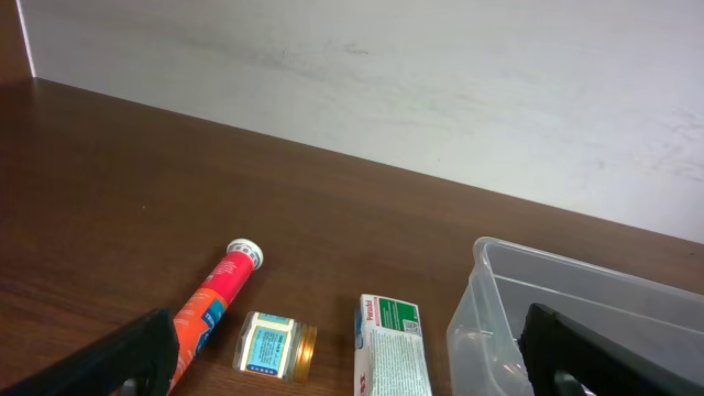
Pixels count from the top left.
Question: Robot: what's my move to the gold lid in my own frame, on all axes? Reply in plain English.
Answer: 1.2 inches to the left, 4.9 inches down and 4.5 inches forward to get there.

Question: I need to know whether the container located at (x=275, y=348) is less than 11 inches from the hand's fingertips. Reply YES or NO.
Answer: YES

